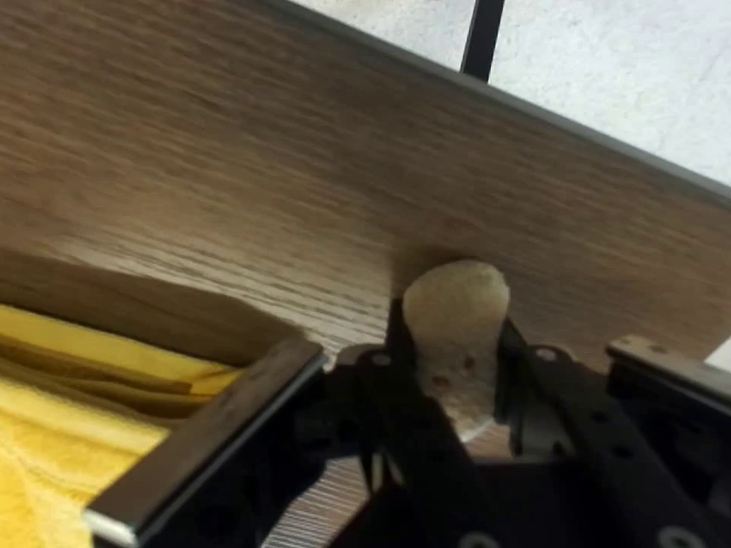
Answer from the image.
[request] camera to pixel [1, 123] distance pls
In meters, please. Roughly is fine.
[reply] 0.14m.
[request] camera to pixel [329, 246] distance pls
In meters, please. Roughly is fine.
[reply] 0.16m.
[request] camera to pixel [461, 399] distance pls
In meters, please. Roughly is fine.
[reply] 0.15m.
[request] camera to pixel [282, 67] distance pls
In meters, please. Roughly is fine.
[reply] 0.13m.
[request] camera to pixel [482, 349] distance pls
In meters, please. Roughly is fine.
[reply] 0.14m.
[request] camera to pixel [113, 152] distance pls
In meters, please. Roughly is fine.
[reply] 0.14m.
